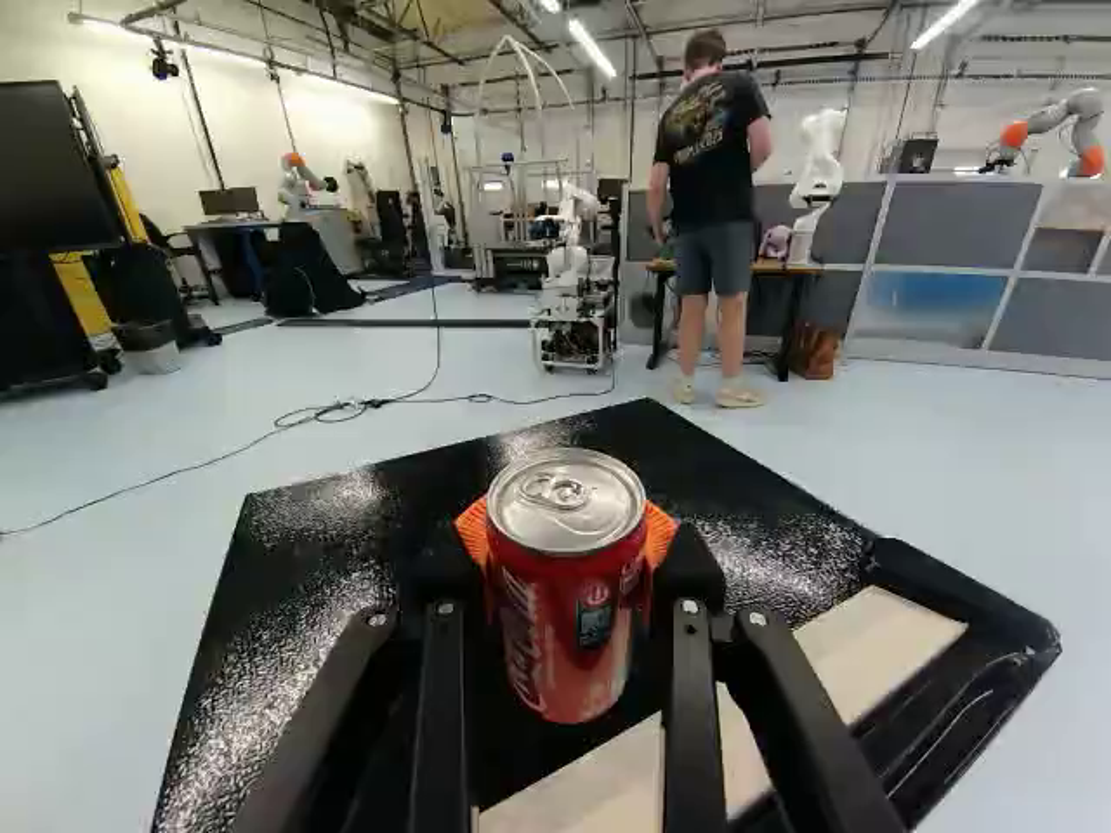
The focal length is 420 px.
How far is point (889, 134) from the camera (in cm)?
611.2
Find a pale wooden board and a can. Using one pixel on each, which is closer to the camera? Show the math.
Pale wooden board: at (865, 646), depth ≈ 24.3 cm
Can: at (565, 507), depth ≈ 13.8 cm
Compare the depths: 13.8 < 24.3
Closer to the camera: can
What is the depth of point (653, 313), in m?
3.41
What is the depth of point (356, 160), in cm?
699.4
